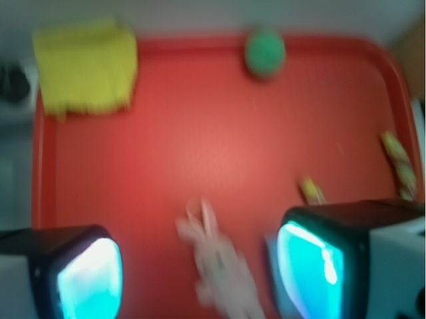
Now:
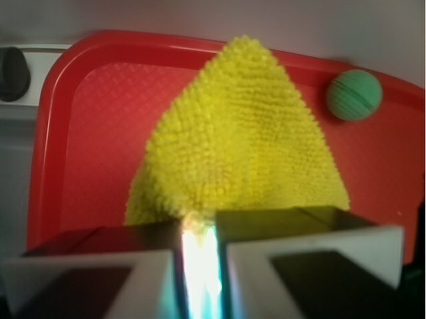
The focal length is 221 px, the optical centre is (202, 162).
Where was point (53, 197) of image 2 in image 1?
[64, 157]
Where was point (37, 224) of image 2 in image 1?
[52, 177]
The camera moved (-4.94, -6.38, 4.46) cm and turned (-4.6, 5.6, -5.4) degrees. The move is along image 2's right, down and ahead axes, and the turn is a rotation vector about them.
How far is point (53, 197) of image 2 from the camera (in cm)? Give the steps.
In image 1: (64, 157)
Lens distortion: too large to triangulate
Depth by eye ≈ 16.1 cm
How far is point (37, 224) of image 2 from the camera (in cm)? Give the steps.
In image 1: (52, 177)
Lens distortion: too large to triangulate
Depth by eye ≈ 15.6 cm
